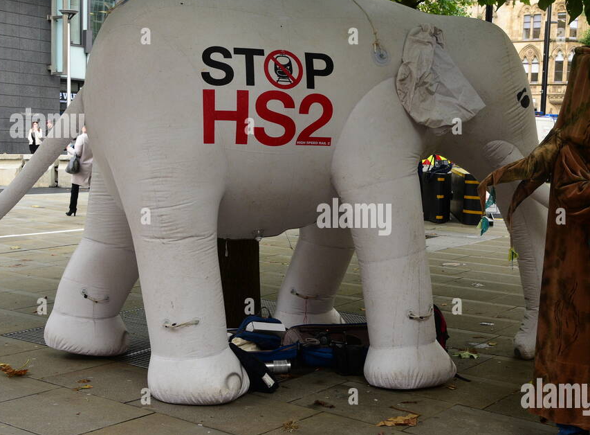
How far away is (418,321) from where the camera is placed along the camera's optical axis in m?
5.23

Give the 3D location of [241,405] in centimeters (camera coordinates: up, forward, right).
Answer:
(-113, 496, -32)

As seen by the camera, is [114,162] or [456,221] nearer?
[114,162]

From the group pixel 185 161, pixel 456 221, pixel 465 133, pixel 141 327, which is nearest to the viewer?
pixel 185 161

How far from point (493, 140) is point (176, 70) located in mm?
2476

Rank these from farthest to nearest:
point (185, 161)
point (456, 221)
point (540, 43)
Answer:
1. point (540, 43)
2. point (456, 221)
3. point (185, 161)

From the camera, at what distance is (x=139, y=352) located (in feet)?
20.3

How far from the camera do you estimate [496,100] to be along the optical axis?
5.94 m

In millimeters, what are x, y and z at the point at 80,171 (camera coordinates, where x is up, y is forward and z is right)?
(676, 12498, -3168)

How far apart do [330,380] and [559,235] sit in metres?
2.00

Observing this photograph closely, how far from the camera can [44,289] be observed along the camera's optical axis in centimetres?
863

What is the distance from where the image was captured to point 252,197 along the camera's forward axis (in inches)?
203

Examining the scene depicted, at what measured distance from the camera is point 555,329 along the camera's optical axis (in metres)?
4.27

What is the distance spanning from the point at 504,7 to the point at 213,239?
200 ft

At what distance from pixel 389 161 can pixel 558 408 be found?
190 cm

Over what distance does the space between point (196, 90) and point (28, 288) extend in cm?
462

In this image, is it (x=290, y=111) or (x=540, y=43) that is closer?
(x=290, y=111)

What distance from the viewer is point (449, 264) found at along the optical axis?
37.2 ft

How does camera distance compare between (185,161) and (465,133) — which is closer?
(185,161)

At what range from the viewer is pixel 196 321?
15.9 ft

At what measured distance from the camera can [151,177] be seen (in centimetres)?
487

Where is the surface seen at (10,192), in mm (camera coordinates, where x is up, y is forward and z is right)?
(166, 5862, -1961)

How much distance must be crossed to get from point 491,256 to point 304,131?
771cm
